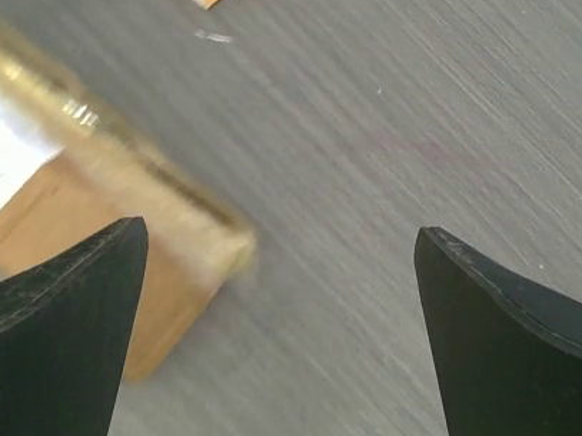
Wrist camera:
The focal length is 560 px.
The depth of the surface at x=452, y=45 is 392 mm.
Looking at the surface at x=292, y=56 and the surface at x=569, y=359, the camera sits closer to the surface at x=569, y=359.
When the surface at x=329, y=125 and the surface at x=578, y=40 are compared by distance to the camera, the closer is the surface at x=329, y=125.
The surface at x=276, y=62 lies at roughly 348 mm from the camera.
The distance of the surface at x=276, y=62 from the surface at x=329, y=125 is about 52 mm.
